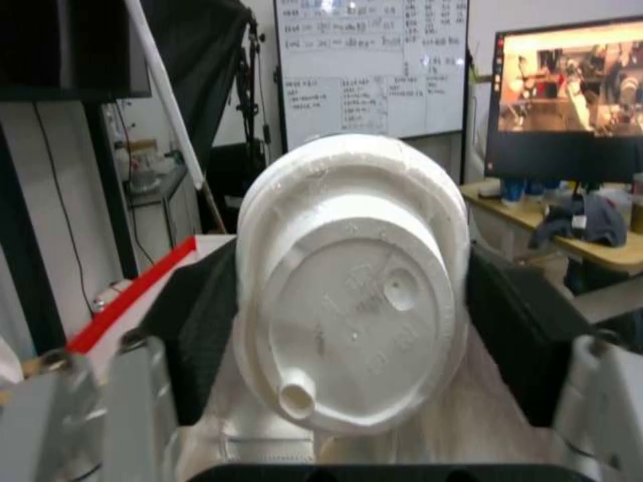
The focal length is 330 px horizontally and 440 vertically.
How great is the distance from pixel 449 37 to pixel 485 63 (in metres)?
0.400

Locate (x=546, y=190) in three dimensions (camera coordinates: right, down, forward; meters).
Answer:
(0.873, -0.153, 1.268)

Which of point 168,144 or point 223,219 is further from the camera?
point 223,219

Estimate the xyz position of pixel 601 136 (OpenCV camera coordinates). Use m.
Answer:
(0.873, -0.249, 1.013)

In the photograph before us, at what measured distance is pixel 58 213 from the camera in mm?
803

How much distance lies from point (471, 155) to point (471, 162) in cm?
4.3

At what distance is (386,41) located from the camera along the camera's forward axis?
2.294 meters

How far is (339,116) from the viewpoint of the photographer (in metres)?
2.358

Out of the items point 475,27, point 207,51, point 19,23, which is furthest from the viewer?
point 475,27

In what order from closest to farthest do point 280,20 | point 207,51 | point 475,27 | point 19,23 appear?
point 19,23 → point 207,51 → point 280,20 → point 475,27

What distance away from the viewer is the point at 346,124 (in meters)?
2.397

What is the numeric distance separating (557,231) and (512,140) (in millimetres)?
277

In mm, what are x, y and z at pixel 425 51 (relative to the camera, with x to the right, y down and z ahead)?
(752, -1051, 2386)

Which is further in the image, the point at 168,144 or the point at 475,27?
the point at 475,27

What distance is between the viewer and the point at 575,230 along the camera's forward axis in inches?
40.59

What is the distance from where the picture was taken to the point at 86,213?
0.934m

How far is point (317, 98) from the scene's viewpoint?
2.280 metres

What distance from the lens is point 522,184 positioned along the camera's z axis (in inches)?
48.13

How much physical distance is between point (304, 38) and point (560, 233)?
5.694 ft

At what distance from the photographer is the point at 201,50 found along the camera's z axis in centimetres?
103.1

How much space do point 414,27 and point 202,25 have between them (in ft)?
5.828

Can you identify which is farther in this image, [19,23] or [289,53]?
[289,53]

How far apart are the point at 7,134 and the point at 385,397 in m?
0.866
